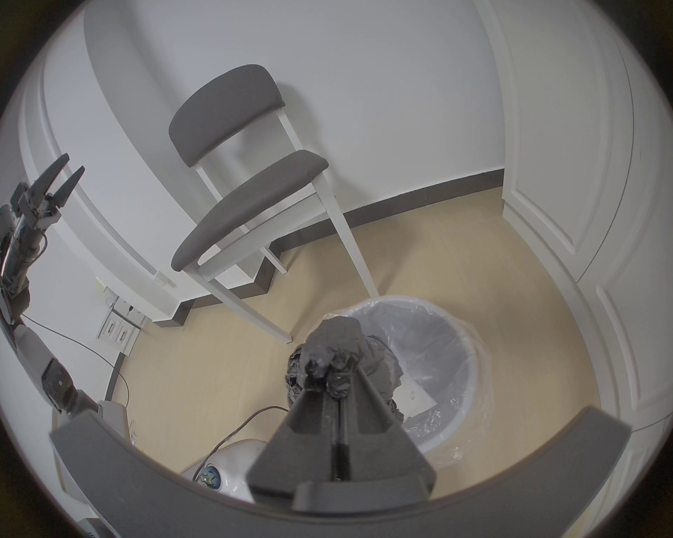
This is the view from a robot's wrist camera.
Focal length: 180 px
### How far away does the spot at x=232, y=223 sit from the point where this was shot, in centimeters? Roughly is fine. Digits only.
28

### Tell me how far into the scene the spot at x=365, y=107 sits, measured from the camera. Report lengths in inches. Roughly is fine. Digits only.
20

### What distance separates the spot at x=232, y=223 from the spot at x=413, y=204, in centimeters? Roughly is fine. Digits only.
76

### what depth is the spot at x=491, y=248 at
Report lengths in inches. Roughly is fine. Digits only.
20

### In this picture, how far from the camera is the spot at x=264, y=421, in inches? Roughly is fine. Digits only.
17

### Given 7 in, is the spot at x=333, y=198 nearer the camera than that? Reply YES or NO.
NO

